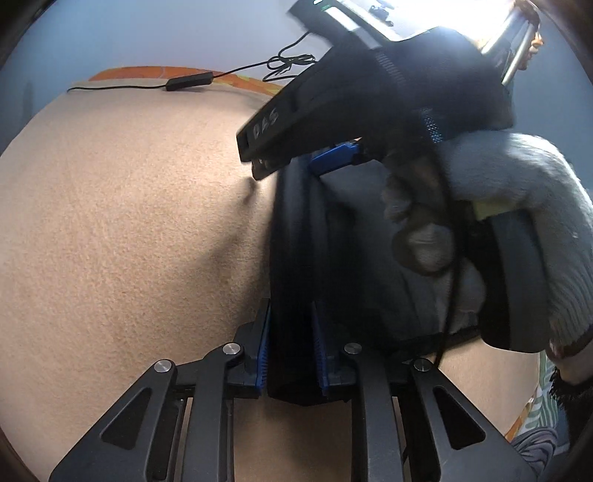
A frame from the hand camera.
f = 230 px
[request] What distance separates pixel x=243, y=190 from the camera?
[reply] ~6.6 inches
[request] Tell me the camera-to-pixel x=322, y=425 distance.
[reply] ~4.0 inches
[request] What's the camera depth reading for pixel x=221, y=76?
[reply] ~10.8 inches
